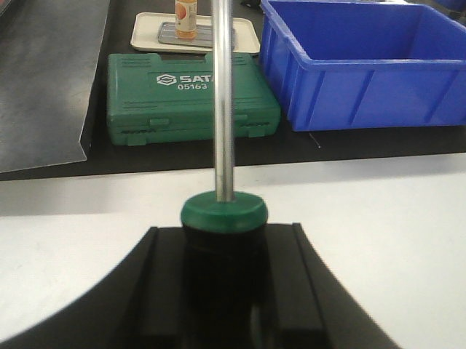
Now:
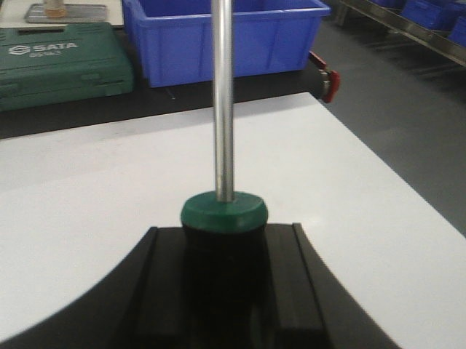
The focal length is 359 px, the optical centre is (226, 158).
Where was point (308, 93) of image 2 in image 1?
out of view
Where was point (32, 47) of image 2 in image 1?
[178, 77]
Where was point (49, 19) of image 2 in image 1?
[179, 41]
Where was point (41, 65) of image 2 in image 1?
[190, 99]
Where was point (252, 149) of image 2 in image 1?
[415, 222]
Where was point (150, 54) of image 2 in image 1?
[304, 97]
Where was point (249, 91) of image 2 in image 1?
[401, 144]
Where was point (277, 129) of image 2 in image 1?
[441, 198]
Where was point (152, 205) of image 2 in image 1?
hidden
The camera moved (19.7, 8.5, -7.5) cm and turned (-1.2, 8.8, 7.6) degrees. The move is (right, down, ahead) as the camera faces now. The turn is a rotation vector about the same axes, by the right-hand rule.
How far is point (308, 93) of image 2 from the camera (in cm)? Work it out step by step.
Match in image 1: out of view, so can't triangulate
Depth by eye ~ 99.9 cm
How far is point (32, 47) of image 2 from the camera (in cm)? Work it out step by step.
Match in image 1: (178, 77)
Lens distortion: small
Corrected for the turn = (178, 77) rotated by (1.2, -8.8, -7.6) degrees = (109, 77)
Parallax in x = 109 - 32 = 77 px
Pixels from centre = 109 - 226 = -117 px
Depth = (focal length * move right - pixels from centre * move ahead) / parallax = (359 * 19.7 - (-117) * (-7.5)) / 77 = (7072.3 - 877.5) / 77 = 6194.8 / 77 = 80.5 cm
